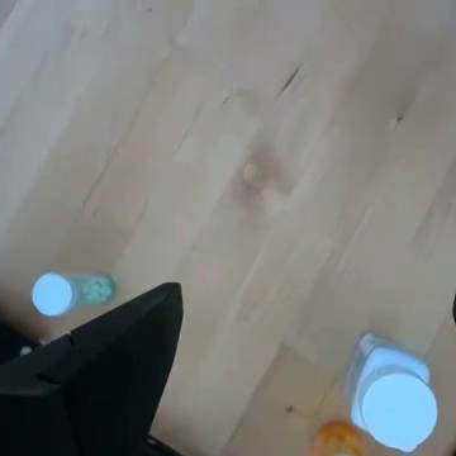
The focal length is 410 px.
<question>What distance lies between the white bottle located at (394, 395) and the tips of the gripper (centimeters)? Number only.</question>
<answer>13.4</answer>
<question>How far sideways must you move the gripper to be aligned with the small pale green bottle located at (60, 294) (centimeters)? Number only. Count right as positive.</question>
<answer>-14.7</answer>
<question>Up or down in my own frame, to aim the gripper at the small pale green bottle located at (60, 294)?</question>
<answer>down</answer>
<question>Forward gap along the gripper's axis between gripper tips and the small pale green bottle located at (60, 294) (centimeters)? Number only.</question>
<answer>13.0</answer>
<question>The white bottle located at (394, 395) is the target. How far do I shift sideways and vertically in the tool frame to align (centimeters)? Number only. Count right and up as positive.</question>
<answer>(5.1, -9.8)</answer>
